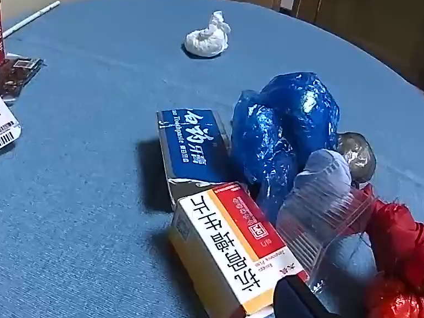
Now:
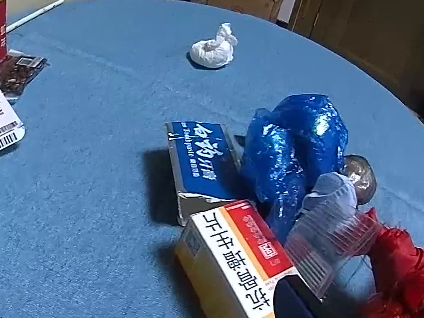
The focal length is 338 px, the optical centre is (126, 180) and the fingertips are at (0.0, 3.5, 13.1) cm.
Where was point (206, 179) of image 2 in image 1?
[196, 164]
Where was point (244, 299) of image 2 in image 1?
[233, 280]
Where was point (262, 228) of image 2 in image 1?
[252, 209]
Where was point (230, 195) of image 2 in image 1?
[220, 179]
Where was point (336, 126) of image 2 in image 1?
[325, 102]
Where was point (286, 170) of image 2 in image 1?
[274, 150]
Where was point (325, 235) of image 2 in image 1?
[318, 214]
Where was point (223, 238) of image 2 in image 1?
[211, 220]
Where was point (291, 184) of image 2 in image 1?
[280, 163]
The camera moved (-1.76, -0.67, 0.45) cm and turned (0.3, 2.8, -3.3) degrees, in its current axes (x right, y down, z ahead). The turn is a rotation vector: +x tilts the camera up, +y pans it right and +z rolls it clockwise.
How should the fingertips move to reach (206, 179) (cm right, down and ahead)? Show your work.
In image 1: (196, 164)
Lens distortion: small
Corrected for the turn = (196, 164) rotated by (-0.3, -2.8, 3.3) degrees = (180, 169)
Disparity in x = 180 − 206 = -26 px
Pixels from centre = 180 − 126 = 54 px
Depth = (focal length × move right − pixels from centre × move ahead) / disparity = (338 × (-1.76) − 54 × 0.45) / (-26) = (-594.88 − 24.3) / (-26) = -619.18 / (-26) = 23.8 cm
Right of the camera = (x − centre x) × depth / focal length = (206 − 126) × 23.8 / 338 = 5.6 cm
Down from the camera = (y − centre y) × depth / focal length = (179 − 180) × 23.8 / 338 = -0.1 cm
From the fingertips = (right, down, depth) − fingertips = (5.6, -0.1, 23.8) − (0.0, 3.5, 13.1) = (5.6, -3.6, 10.7) cm
Would closing now pinch that exact spot? no
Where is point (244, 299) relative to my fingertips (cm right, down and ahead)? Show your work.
In image 1: (233, 280)
Lens distortion: too large to triangulate
Depth by eye ≈ 16.5 cm
Right of the camera ≈ 6.3 cm
Down from the camera ≈ 6.3 cm
From the fingertips = (right, down, depth) − fingertips = (6.3, 6.3, 16.5) − (0.0, 3.5, 13.1) = (6.3, 2.8, 3.4) cm
Would closing now pinch that exact spot? no
